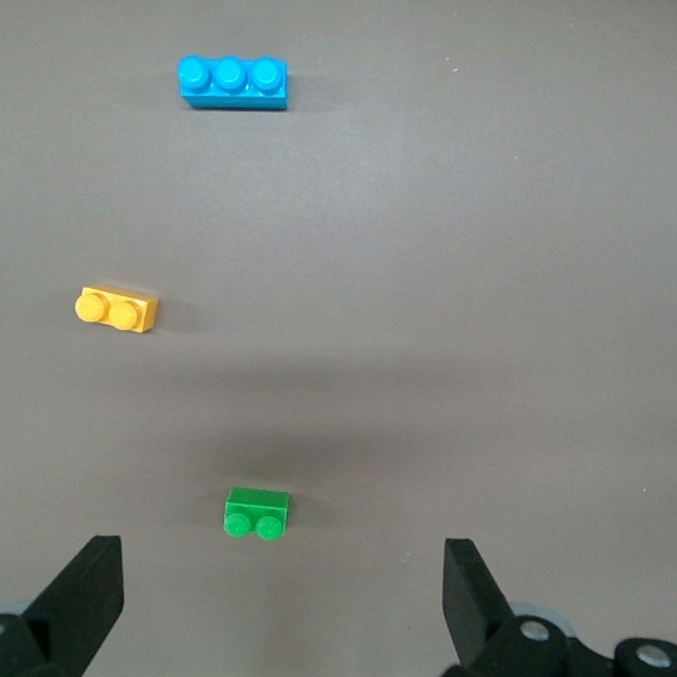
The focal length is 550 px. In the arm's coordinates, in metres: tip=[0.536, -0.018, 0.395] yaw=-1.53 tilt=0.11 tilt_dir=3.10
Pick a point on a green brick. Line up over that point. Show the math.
Green brick: at (257, 511)
Going straight down, the gripper lands at: (313, 326)
Error right in the picture: about -0.060 m
Error up in the picture: about -0.181 m
Picture right, in the arm's axes = (cos(yaw), sin(yaw)) = (cos(-1.53), sin(-1.53)) = (0.041, -0.999)
Picture up, in the arm's axes = (-sin(yaw), cos(yaw)) = (0.999, 0.041)
Move = error right * picture right + error up * picture up = -0.060 * (0.041, -0.999) + (-0.181) * (0.999, 0.041) = (-0.183, 0.053) m
New position = tip + move = (0.536, -0.018) + (-0.183, 0.053) = (0.353, 0.035) m
Length of the move = sqrt((-0.183)^2 + 0.053^2) = 0.191 m
Lined up before the move (within 0.02 m)? 0.191 >= 0.02, so no
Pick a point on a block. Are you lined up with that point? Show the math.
Block: at (229, 81)
Going straight down, the gripper lands at: (313, 326)
Error right in the picture: about -0.069 m
Error up in the picture: about 0.226 m
Picture right, in the arm's axes = (cos(yaw), sin(yaw)) = (cos(-1.53), sin(-1.53)) = (0.041, -0.999)
Picture up, in the arm's axes = (-sin(yaw), cos(yaw)) = (0.999, 0.041)
Move = error right * picture right + error up * picture up = -0.069 * (0.041, -0.999) + 0.226 * (0.999, 0.041) = (0.223, 0.078) m
New position = tip + move = (0.536, -0.018) + (0.223, 0.078) = (0.759, 0.060) m
Length of the move = sqrt(0.223^2 + 0.078^2) = 0.236 m
Lined up (within 0.02 m)? 0.236 >= 0.02, so no
